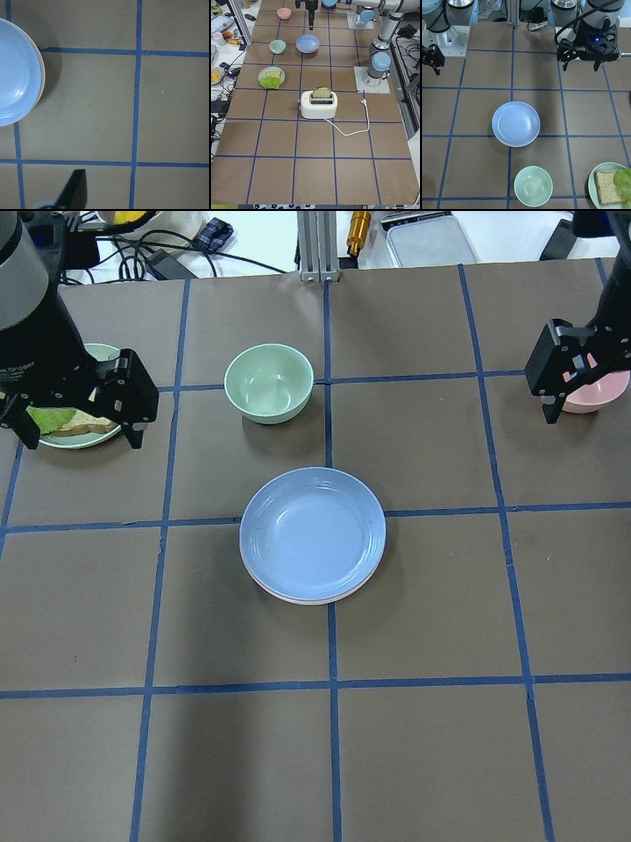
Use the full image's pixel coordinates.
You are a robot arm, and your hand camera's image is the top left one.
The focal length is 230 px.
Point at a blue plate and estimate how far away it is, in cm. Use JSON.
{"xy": [3, 70], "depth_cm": 44.5}
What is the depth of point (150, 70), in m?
0.456
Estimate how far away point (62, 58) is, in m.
0.448
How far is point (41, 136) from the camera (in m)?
0.480
